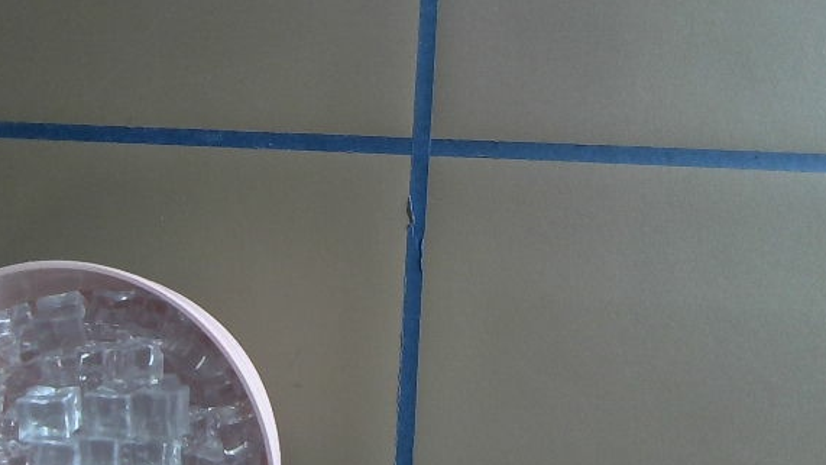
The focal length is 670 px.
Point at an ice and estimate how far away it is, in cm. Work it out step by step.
Pixel: (48, 410)
Endpoints: (18, 413), (80, 413)
Size in the image = 80 - 18 = 62 px
Actual size ≈ 3.2 cm
Depth = focal length * actual size / size in the image = 670 * 3.2 / 62 = 34.6 cm
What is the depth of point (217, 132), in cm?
39.5
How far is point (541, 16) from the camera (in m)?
0.38
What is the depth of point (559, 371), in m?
0.38
